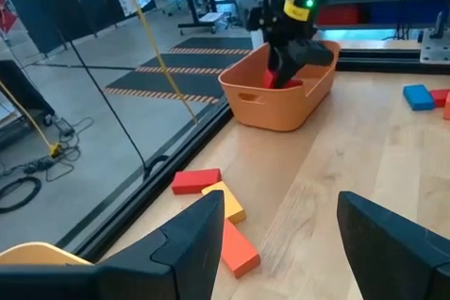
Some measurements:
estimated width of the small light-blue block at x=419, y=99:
3.9cm
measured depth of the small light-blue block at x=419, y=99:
46.1cm
